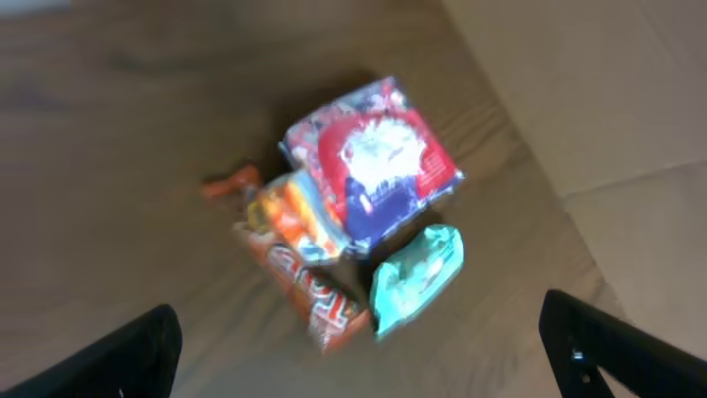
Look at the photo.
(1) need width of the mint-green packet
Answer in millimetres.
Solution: about 61 millimeters
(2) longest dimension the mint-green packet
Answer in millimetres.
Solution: about 113 millimeters
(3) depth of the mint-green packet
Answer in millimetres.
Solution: about 328 millimeters
